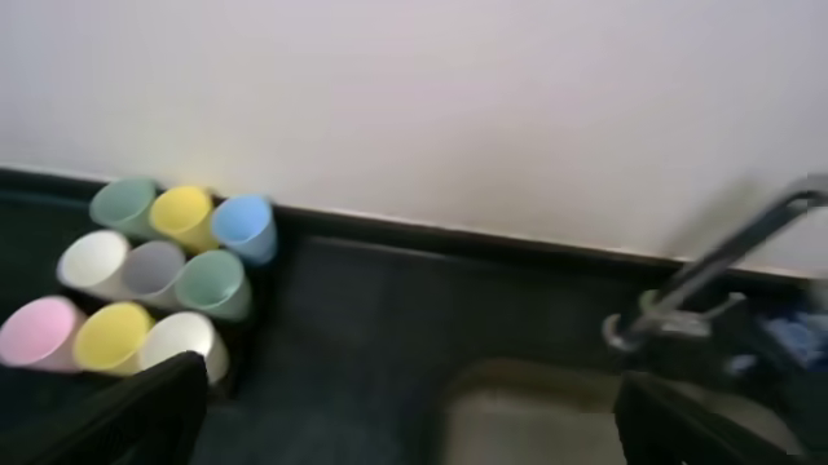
[request] If something is placed just right of the faucet at (725, 260) in the picture, is it on the side of the faucet at (725, 260) that faces the cups at (157, 277)?
[reply] no
[request] Scanning the photo from the right edge inward, does the cups at (157, 277) show up later than the faucet at (725, 260)?
[reply] yes
